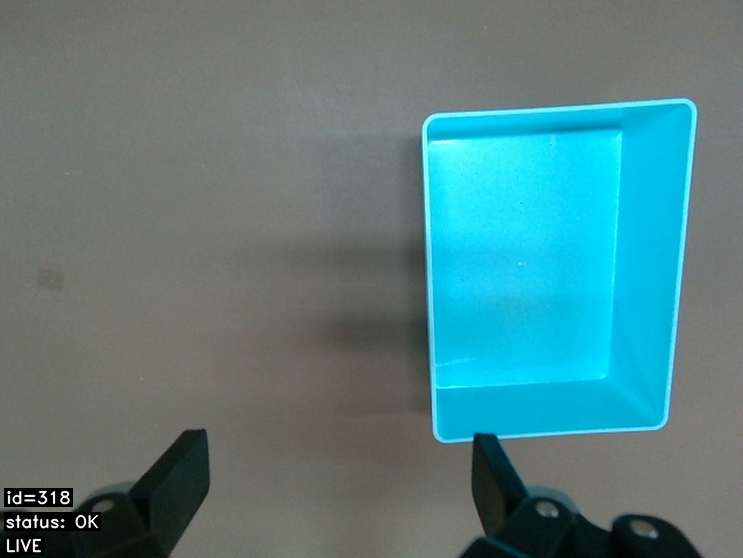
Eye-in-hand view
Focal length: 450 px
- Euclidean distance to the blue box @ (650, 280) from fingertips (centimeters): 42.1
